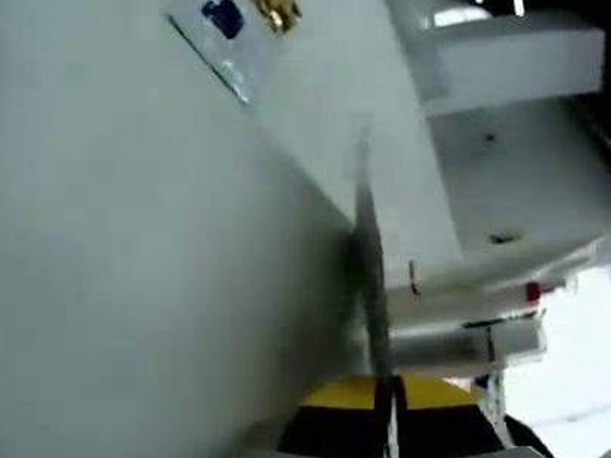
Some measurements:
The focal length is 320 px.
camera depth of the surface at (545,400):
1437mm
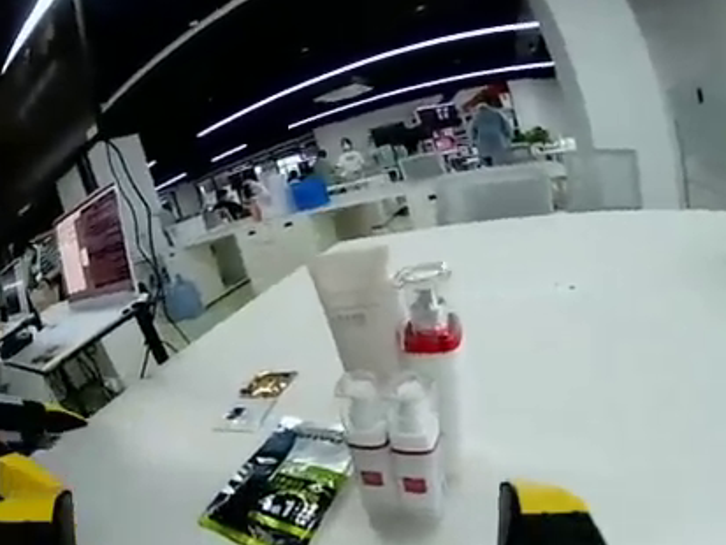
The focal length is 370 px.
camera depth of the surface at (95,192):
594mm
